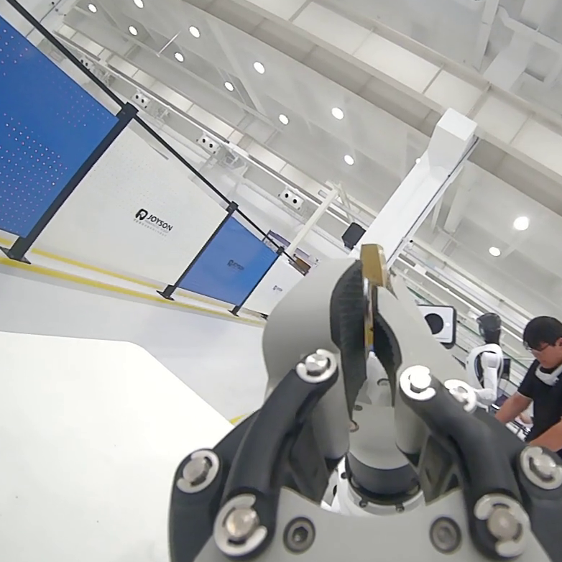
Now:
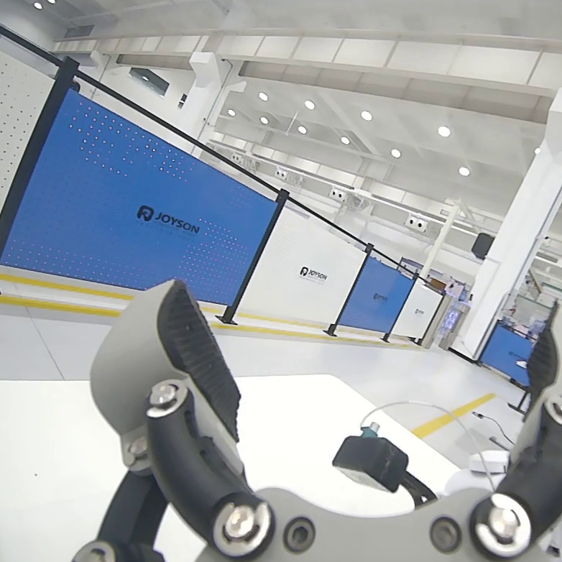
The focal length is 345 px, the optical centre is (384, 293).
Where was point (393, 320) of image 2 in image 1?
[247, 293]
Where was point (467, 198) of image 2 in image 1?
[346, 186]
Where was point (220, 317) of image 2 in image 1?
[7, 250]
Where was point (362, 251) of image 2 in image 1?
[223, 208]
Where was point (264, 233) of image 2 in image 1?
[92, 153]
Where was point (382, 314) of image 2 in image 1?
[235, 284]
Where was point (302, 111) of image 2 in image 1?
[184, 36]
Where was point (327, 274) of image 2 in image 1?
[173, 224]
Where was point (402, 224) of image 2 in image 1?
[276, 195]
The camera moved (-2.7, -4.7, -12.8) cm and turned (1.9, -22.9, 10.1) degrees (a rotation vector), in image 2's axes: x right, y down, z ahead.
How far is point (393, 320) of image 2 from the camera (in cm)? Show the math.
In image 1: (247, 293)
Lens distortion: small
Corrected for the turn = (247, 293) rotated by (-1.9, 22.9, -10.1) degrees = (394, 315)
Shift in y = 315 - 320 = -5 px, too small to triangulate
Depth: about 498.6 cm
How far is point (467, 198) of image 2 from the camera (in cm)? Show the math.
In image 1: (346, 186)
Lens distortion: small
Corrected for the turn = (346, 186) rotated by (-1.9, 22.9, -10.1) degrees = (468, 192)
Shift in y = 192 - 198 = -6 px, too small to triangulate
Depth: about 660.2 cm
